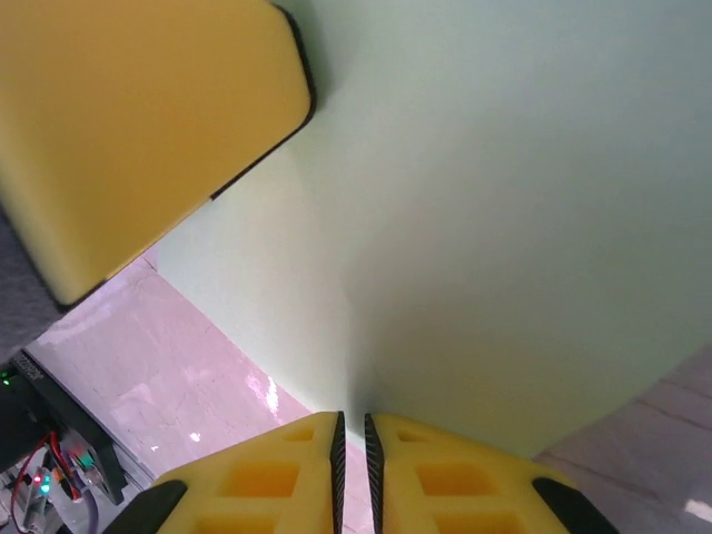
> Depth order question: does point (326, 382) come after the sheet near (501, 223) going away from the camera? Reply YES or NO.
YES.
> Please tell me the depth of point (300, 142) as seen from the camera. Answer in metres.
Roughly 0.072 m.
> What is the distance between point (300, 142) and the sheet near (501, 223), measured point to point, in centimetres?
Roughly 3.5 cm.
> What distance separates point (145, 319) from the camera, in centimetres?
Roughly 14.6 cm.
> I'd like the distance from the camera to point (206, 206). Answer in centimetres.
Roughly 9.7 cm.
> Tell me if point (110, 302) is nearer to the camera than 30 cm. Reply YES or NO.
YES.
